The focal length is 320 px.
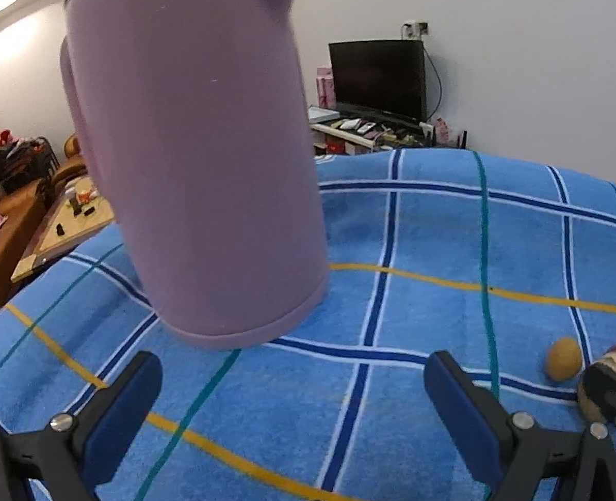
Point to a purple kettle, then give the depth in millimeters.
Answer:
(198, 144), 124 millimeters

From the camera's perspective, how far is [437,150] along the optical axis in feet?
0.86

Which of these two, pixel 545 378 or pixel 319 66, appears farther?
pixel 319 66

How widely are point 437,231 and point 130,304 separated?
0.809 ft

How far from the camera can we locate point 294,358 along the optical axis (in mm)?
176

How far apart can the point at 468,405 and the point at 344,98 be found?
2157 millimetres

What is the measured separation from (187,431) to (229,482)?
3.8 centimetres

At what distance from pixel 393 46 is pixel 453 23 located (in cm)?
35.9

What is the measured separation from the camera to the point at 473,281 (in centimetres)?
20.6

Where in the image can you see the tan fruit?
[563, 358]

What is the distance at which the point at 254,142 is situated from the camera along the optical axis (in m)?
0.14

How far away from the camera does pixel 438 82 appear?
1391 mm

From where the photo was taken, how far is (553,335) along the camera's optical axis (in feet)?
0.52

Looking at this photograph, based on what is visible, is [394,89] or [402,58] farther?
[394,89]

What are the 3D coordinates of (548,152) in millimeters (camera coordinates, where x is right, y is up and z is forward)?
(1037, 430, 1019)

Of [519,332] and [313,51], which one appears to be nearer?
[519,332]

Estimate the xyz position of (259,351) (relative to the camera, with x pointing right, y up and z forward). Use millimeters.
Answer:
(-29, -61, 183)

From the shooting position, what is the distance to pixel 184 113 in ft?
0.38

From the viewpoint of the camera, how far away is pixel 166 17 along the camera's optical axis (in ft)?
0.30
